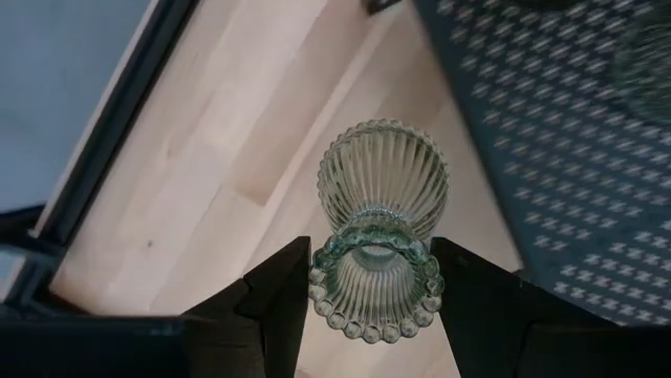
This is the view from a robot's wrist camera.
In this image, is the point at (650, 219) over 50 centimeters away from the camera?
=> nope
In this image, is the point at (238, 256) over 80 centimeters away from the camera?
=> nope
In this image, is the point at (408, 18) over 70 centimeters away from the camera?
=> nope
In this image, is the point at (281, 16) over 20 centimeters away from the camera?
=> yep
